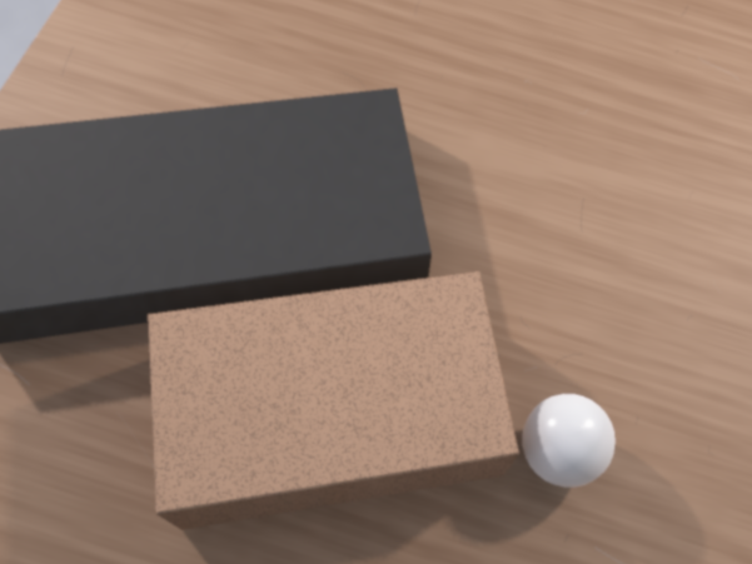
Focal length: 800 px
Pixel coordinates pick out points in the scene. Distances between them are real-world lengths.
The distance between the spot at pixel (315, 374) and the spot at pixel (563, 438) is 4 inches.
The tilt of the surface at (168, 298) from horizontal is 90°.
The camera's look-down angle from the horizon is 65°.
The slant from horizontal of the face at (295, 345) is 0°.
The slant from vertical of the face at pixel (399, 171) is 90°.
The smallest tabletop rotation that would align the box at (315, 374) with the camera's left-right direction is 8°.
